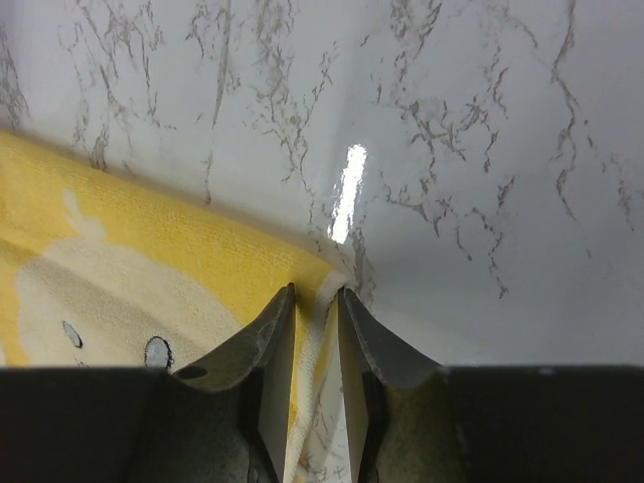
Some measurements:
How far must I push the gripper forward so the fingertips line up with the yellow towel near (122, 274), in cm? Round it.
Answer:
Close to 4 centimetres.
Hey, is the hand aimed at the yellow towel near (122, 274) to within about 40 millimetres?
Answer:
no
